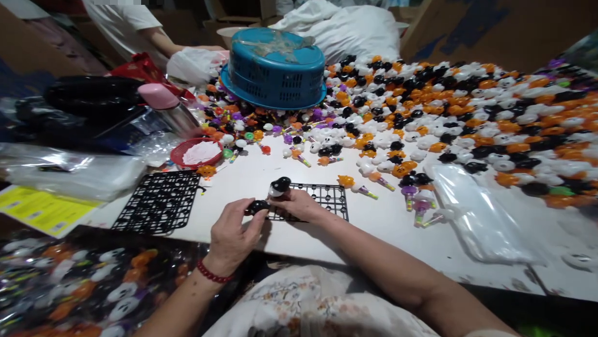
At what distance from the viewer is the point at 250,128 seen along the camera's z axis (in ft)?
1.668

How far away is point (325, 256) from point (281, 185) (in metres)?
0.217

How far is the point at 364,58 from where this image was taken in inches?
25.10

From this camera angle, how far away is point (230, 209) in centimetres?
24.9

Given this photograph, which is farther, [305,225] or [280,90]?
[280,90]

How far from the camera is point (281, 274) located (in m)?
0.325

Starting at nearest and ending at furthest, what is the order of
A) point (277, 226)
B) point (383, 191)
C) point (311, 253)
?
1. point (311, 253)
2. point (277, 226)
3. point (383, 191)

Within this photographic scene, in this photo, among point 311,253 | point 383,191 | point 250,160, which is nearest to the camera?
point 311,253

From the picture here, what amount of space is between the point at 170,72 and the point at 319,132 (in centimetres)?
63.4

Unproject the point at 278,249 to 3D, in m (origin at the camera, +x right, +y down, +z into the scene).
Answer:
(-0.045, 0.229, 0.329)

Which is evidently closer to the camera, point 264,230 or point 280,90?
point 264,230

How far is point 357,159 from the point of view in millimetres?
499

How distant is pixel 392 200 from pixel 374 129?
13.17 inches

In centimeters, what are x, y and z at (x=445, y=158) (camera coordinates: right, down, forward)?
(46.3, -4.3, 49.1)

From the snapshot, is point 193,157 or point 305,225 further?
point 193,157

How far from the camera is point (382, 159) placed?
0.477 metres

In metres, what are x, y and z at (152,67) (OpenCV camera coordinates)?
(-0.442, -0.405, 0.453)

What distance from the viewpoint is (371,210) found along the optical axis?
390 millimetres

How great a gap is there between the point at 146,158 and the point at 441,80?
108.8cm

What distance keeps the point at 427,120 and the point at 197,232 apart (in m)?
0.907

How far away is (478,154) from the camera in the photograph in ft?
1.653

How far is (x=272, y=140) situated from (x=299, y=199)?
0.329 metres

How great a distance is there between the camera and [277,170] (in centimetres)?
45.9
